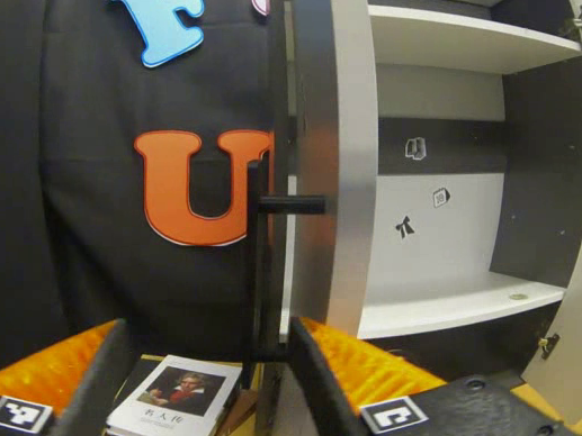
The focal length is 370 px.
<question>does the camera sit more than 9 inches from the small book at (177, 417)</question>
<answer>Yes.</answer>
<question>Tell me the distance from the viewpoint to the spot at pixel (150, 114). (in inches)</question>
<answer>29.7 inches.</answer>
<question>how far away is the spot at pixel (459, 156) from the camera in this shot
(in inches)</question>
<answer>26.6 inches.</answer>
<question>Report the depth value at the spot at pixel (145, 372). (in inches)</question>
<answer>25.2 inches.</answer>
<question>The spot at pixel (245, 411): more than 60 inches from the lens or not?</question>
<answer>No.</answer>
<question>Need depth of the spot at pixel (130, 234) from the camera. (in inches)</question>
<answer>31.5 inches.</answer>
